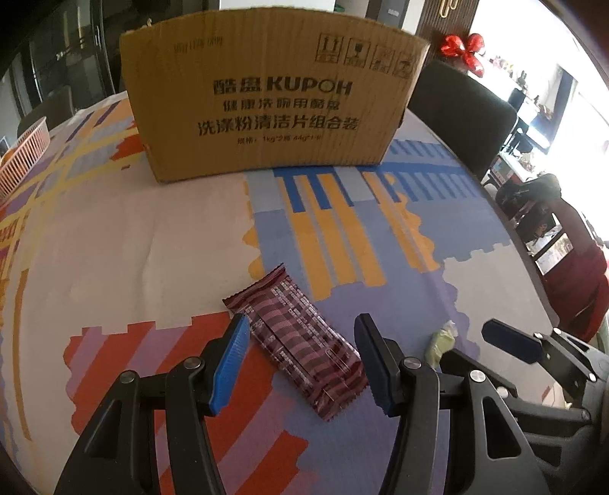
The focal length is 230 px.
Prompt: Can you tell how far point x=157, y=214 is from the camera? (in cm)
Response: 17.0 cm

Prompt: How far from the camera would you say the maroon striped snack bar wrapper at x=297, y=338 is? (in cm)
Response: 12.9 cm

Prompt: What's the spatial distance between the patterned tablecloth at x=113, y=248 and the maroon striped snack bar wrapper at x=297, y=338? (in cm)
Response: 16.6 cm

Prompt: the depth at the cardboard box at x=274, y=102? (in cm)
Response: 14.3 cm

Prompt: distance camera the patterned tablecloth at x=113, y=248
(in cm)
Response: 15.0 cm

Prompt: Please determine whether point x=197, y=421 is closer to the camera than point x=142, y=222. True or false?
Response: true

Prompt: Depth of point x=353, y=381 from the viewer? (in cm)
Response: 12.1 cm

